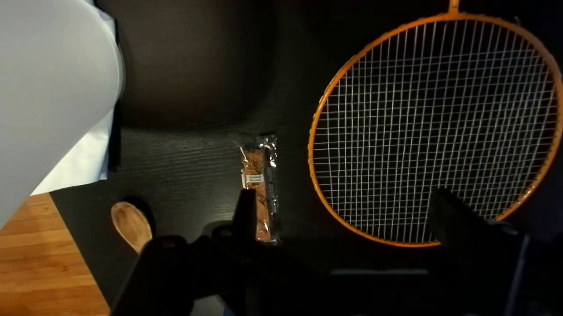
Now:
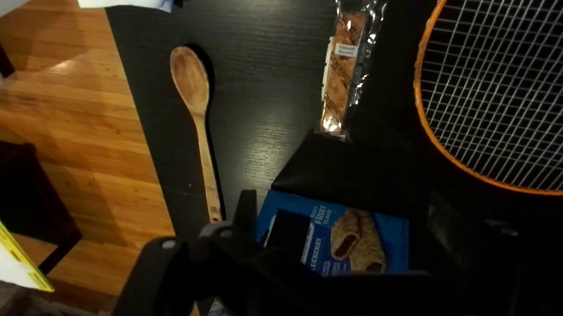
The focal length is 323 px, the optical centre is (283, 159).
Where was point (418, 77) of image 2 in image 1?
[315, 183]
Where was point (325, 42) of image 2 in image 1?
[239, 173]
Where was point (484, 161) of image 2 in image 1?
[389, 230]
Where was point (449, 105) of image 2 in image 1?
[346, 197]
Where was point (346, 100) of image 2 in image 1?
[267, 213]
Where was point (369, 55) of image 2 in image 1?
[275, 175]
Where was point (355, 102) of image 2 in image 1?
[275, 212]
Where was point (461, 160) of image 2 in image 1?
[372, 234]
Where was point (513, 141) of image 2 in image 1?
[403, 211]
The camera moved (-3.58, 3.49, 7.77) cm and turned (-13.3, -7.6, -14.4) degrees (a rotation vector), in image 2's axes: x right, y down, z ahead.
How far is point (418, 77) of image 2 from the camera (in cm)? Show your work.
Same point in image 1: (315, 183)
Lens distortion: small
Corrected for the turn = (315, 183) rotated by (13.3, 7.6, 14.4) degrees = (362, 121)
Shift in x = 362 - 418 = -56 px
Pixels from centre = 362 - 283 = 79 px
Depth = (focal length * move right - pixels from centre * move ahead) / shift = (323 * (-3.58) - 79 * 7.77) / (-56) = (-1156.34 - 613.83) / (-56) = -1770.17 / (-56) = 31.6 cm
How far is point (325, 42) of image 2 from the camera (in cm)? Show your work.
Same point in image 1: (239, 173)
Lens distortion: small
Corrected for the turn = (239, 173) rotated by (13.3, 7.6, 14.4) degrees = (289, 92)
Shift in y = 92 - 42 = 50 px
Pixels from centre = 92 - 159 = -67 px
Depth = (focal length * move down - pixels from centre * move ahead) / shift = (323 * 3.49 - (-67) * 7.77) / 50 = (1127.27 - (-520.59)) / 50 = 1647.86 / 50 = 33.0 cm
